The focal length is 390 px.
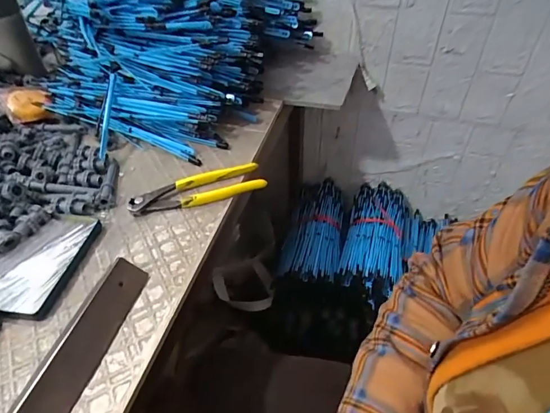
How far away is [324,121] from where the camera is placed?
80.6 centimetres

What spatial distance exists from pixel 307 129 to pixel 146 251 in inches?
19.46

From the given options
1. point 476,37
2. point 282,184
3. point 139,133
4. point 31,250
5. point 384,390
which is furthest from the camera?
point 282,184

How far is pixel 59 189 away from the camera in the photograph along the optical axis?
48.1 cm

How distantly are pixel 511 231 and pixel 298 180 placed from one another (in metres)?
0.689

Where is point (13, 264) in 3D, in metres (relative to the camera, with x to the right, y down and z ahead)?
(-0.280, 0.062, 0.413)

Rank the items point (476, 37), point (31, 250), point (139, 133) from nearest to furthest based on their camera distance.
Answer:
point (31, 250)
point (139, 133)
point (476, 37)

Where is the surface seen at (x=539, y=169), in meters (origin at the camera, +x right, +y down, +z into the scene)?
(0.523, -0.074, 0.761)

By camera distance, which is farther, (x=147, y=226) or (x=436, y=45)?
(x=436, y=45)

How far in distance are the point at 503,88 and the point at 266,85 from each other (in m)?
0.425

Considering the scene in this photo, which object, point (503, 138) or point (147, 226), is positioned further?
point (503, 138)

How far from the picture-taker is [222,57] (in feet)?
1.710

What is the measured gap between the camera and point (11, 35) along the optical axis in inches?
24.21

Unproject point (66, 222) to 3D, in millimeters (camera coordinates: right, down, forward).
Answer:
(-245, 19, 452)

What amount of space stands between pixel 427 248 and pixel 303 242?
311 millimetres

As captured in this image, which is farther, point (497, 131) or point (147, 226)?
point (497, 131)

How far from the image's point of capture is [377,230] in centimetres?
78.8

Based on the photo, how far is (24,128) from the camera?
55.1 cm

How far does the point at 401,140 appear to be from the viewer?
830 millimetres

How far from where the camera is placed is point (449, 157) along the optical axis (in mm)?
812

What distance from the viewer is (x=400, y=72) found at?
0.728 m

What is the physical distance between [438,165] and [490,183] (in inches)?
4.48

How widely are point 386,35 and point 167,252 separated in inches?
21.51
